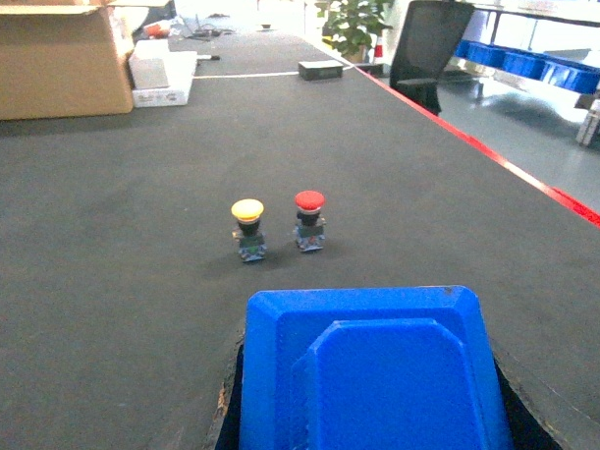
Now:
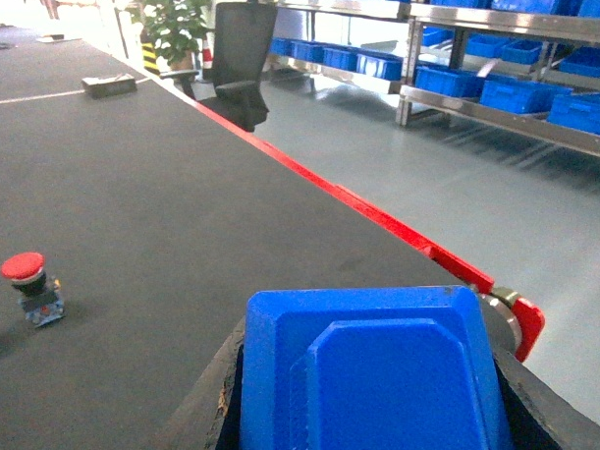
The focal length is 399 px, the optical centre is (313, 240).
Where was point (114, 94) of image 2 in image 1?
[323, 78]
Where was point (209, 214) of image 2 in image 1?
[427, 192]
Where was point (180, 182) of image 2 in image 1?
[395, 160]
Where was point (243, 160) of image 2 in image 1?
[451, 150]
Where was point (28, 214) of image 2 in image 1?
[276, 166]
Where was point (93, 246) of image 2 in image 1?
[332, 200]
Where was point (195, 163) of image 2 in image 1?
[406, 146]
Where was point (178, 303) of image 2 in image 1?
[414, 259]
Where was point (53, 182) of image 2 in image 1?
[288, 144]
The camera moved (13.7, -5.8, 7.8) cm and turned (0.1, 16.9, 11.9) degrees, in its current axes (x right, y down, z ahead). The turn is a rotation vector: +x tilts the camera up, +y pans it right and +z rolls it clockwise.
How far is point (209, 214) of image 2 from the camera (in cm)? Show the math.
In image 1: (427, 192)
Lens distortion: small
With the camera's turn undone = (427, 192) rotated by (-0.1, -16.9, -11.9) degrees = (295, 185)
Shift in x = 295 - 209 = 86 px
Pixels from centre = 295 - 313 = -18 px
Depth = (focal length * move right - pixels from centre * move ahead) / shift = (399 * 13.7 - (-18) * 7.8) / 86 = (5466.3 - (-140.4)) / 86 = 5606.7 / 86 = 65.2 cm
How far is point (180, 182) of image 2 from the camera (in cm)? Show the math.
In image 1: (395, 160)
Lens distortion: small
With the camera's turn undone = (395, 160) rotated by (-0.1, -16.9, -11.9) degrees = (259, 159)
Shift in x = 259 - 180 = 79 px
Pixels from centre = 259 - 313 = -54 px
Depth = (focal length * move right - pixels from centre * move ahead) / shift = (399 * 13.7 - (-54) * 7.8) / 79 = (5466.3 - (-421.2)) / 79 = 5887.5 / 79 = 74.5 cm
